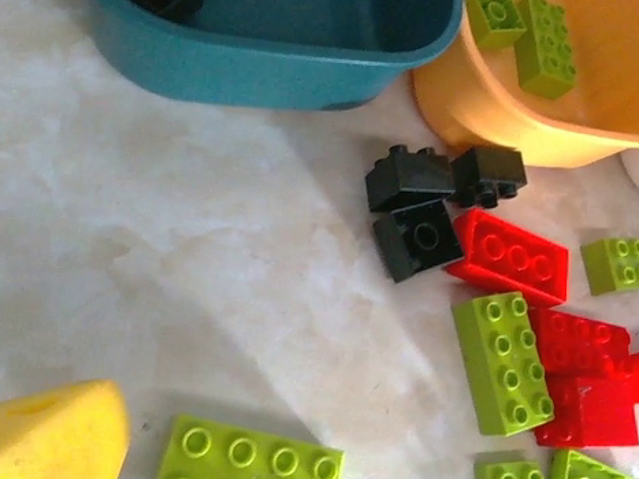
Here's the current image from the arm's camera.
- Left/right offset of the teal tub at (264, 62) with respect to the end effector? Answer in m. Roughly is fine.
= 0.05 to the left
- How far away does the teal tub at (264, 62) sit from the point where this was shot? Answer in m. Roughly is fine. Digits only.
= 0.20
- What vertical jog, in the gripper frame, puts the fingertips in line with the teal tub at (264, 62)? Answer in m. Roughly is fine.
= 0.04 up
